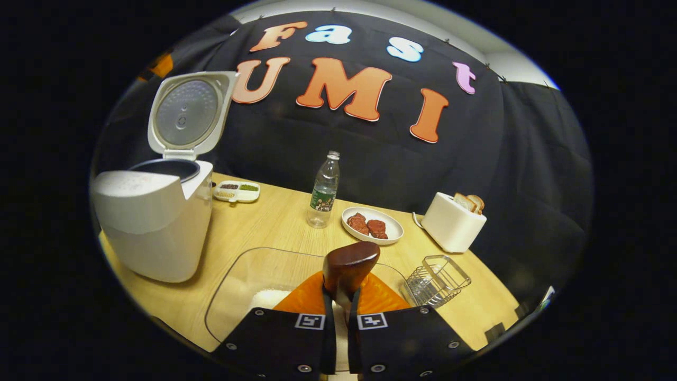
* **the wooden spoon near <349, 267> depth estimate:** 3.2 inches.
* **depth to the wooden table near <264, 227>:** 16.0 inches.
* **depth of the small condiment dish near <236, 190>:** 21.4 inches.
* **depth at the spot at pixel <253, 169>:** 29.6 inches.
